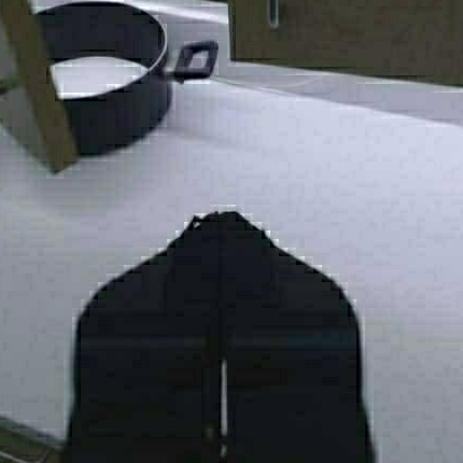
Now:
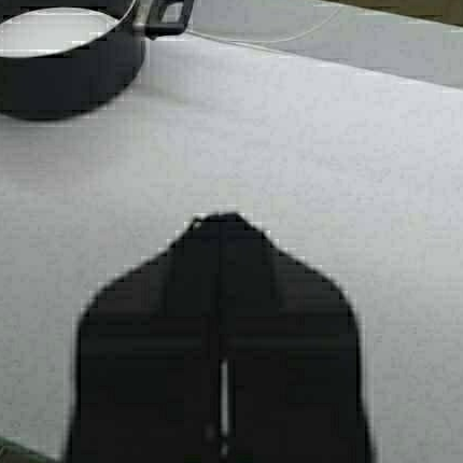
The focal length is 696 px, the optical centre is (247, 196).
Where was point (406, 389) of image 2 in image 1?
[419, 393]
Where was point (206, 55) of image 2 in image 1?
[227, 98]
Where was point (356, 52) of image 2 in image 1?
[366, 93]
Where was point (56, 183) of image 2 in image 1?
[92, 211]
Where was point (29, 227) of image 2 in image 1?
[68, 250]
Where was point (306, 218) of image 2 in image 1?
[323, 241]
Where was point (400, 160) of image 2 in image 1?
[408, 190]
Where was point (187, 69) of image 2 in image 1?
[211, 111]
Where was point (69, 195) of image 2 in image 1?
[104, 221]
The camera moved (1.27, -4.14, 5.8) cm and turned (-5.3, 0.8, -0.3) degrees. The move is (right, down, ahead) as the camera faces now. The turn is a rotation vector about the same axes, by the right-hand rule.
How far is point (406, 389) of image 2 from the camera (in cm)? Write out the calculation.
In image 1: (419, 393)
Lens distortion: small
Corrected for the turn = (419, 393) rotated by (5.3, -0.8, 0.3) degrees = (404, 325)
Parallax in y = 325 - 389 = -64 px
Pixels from centre = 325 - 196 = 129 px
Depth = (focal length * move down - pixels from centre * move ahead) / parallax = (696 * (-4.14) - 129 * 5.8) / (-64) = (-2881.44 - 748.2) / (-64) = -3629.64 / (-64) = 56.7 cm
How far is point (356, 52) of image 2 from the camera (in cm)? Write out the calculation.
In image 1: (366, 93)
Lens distortion: small
Corrected for the turn = (366, 93) rotated by (5.3, -0.8, 0.3) degrees = (359, 27)
Parallax in y = 27 - 52 = -25 px
Pixels from centre = 27 - 196 = -169 px
Depth = (focal length * move down - pixels from centre * move ahead) / parallax = (696 * (-4.14) - (-169) * 5.8) / (-25) = (-2881.44 - (-980.2)) / (-25) = -1901.24 / (-25) = 76.0 cm
